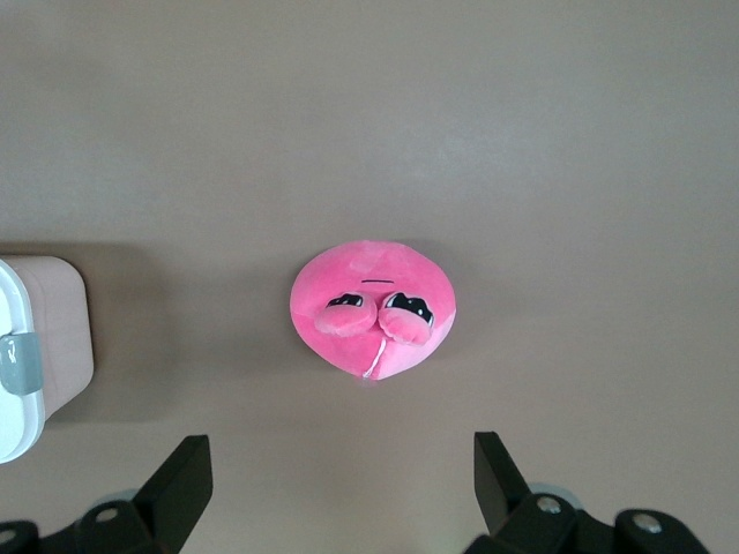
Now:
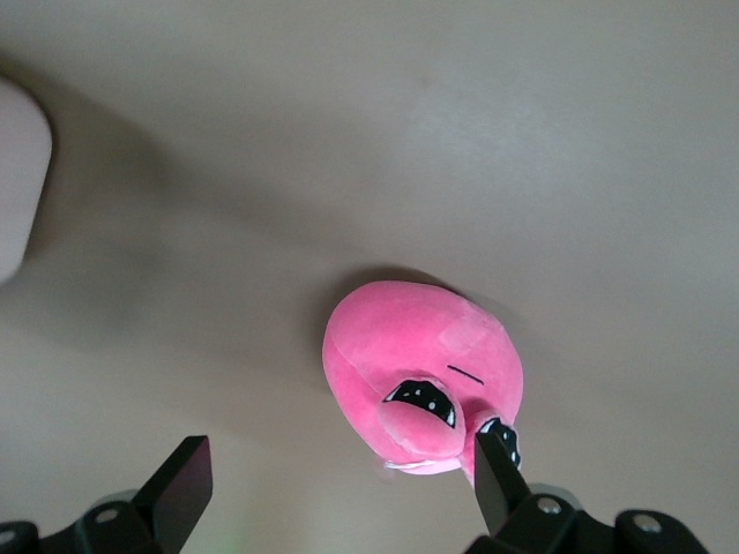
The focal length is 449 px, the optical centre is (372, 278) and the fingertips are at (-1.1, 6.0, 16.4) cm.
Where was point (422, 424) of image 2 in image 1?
[336, 312]
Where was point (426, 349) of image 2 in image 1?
[342, 278]
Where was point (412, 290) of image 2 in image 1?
[328, 251]
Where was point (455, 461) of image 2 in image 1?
[381, 332]
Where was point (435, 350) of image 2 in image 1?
[349, 275]
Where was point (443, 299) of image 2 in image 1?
[349, 245]
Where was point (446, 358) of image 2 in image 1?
[358, 277]
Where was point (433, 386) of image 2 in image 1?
[349, 294]
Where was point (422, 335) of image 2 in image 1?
[336, 271]
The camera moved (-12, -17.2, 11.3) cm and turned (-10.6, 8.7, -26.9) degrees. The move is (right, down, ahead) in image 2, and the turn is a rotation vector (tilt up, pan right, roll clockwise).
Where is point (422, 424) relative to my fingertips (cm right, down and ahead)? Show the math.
Match in image 1: (336, 312)
Lens distortion: small
Corrected for the turn = (336, 312) rotated by (10.6, -8.7, 26.9) degrees = (275, 195)
Shift in y = 195 - 424 = -229 px
Pixels from centre = 195 - 278 = -83 px
Depth = (focal length * move down - pixels from centre * move ahead) / shift = (449 * (-17.2) - (-83) * 11.3) / (-229) = (-7722.8 - (-937.9)) / (-229) = -6784.9 / (-229) = 29.6 cm
Right of the camera = (x - centre x) * depth / focal length = (422 - 372) * 29.6 / 449 = 3.3 cm
Down from the camera = (y - centre y) * depth / focal length = (424 - 278) * 29.6 / 449 = 9.6 cm
Offset = (right, down, depth) - fingertips = (3.3, 9.6, 29.6) - (-1.1, 6.0, 16.4) = (4.4, 3.6, 13.2) cm
Between the fingers? no
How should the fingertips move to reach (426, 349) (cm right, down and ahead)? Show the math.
Match in image 1: (342, 278)
Lens distortion: small
Corrected for the turn = (342, 278) rotated by (10.6, -8.7, 26.9) degrees = (296, 166)
Shift in y = 166 - 349 = -183 px
Pixels from centre = 166 - 278 = -112 px
Depth = (focal length * move down - pixels from centre * move ahead) / shift = (449 * (-17.2) - (-112) * 11.3) / (-183) = (-7722.8 - (-1265.6)) / (-183) = -6457.2 / (-183) = 35.3 cm
Right of the camera = (x - centre x) * depth / focal length = (426 - 372) * 35.3 / 449 = 4.2 cm
Down from the camera = (y - centre y) * depth / focal length = (349 - 278) * 35.3 / 449 = 5.6 cm
Offset = (right, down, depth) - fingertips = (4.2, 5.6, 35.3) - (-1.1, 6.0, 16.4) = (5.3, -0.4, 18.9) cm
Between the fingers? no
